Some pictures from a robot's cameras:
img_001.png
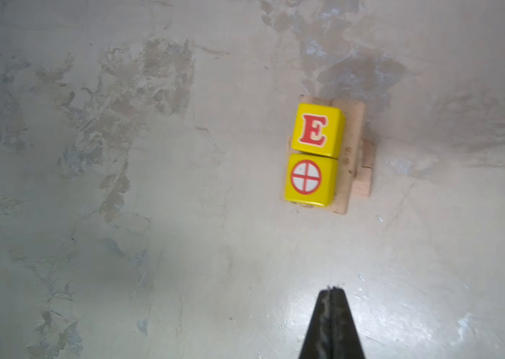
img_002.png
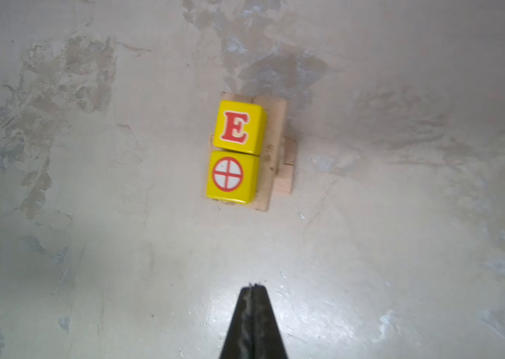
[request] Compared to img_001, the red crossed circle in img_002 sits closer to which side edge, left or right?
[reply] left
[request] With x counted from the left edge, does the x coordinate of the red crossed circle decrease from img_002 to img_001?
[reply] no
